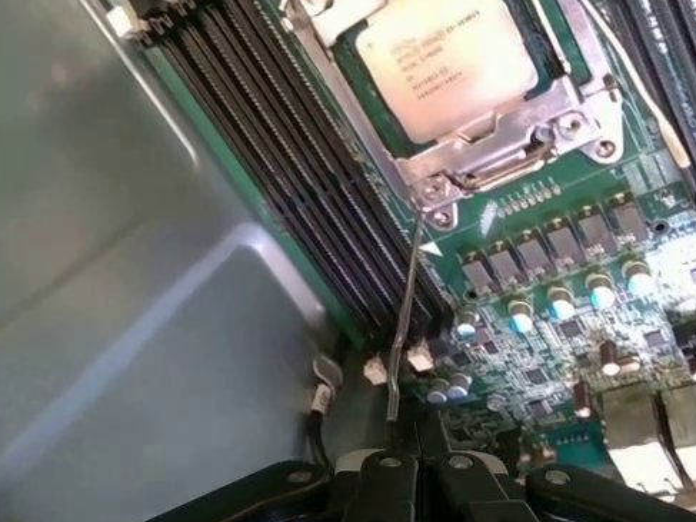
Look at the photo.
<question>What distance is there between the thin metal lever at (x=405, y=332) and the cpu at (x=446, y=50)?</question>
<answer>About 10 cm.</answer>
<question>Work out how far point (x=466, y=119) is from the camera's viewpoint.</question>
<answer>About 17 cm.</answer>
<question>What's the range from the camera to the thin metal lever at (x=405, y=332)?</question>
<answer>About 21 cm.</answer>
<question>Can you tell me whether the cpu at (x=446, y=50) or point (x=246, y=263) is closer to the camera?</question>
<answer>The cpu at (x=446, y=50).</answer>
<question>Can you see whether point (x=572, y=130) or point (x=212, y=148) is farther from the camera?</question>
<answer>Point (x=212, y=148).</answer>
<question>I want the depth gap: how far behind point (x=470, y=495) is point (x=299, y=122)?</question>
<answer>About 10 cm.</answer>
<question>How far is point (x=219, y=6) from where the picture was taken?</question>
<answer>About 17 cm.</answer>
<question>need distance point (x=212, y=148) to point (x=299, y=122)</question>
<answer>About 4 cm.</answer>
